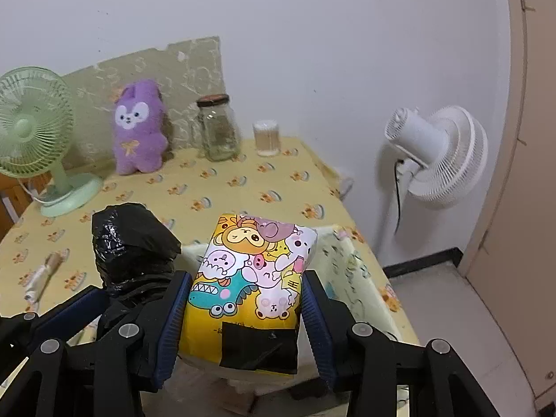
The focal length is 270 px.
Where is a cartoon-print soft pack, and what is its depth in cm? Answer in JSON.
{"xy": [248, 278], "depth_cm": 11.1}
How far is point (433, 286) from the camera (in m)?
1.034
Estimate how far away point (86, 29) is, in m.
0.492
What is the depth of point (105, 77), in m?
0.573
